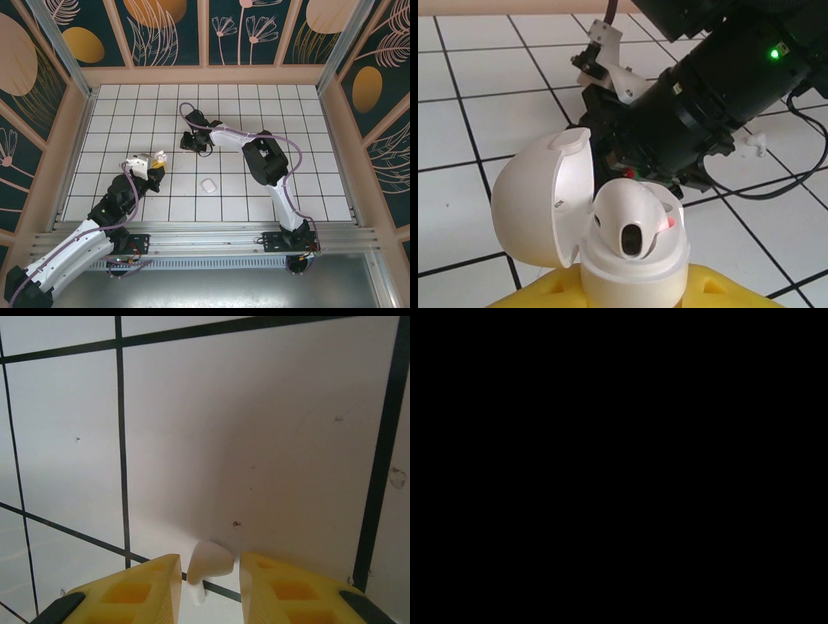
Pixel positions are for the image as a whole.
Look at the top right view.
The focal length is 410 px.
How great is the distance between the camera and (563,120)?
43.2 centimetres

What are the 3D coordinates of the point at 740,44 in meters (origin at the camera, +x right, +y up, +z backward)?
(0.064, 0.059, -0.221)

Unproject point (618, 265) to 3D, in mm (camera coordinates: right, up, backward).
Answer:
(-1, -19, -71)

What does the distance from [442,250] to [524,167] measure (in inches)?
9.98

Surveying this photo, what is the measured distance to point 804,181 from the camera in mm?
430

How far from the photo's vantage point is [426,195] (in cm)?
32.5

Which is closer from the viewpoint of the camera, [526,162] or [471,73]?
[526,162]

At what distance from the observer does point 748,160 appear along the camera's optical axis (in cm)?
44.1

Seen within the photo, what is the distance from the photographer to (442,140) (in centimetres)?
37.5

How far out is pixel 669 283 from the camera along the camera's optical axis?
0.235 ft

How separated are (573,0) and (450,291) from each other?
49.5 centimetres

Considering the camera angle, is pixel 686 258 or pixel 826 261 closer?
pixel 686 258

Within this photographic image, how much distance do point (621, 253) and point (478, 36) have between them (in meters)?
0.525

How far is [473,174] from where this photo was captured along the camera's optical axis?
35.2cm

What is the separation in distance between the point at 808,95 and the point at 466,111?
1.492ft

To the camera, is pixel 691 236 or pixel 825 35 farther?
pixel 691 236

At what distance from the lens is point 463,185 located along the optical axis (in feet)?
1.117
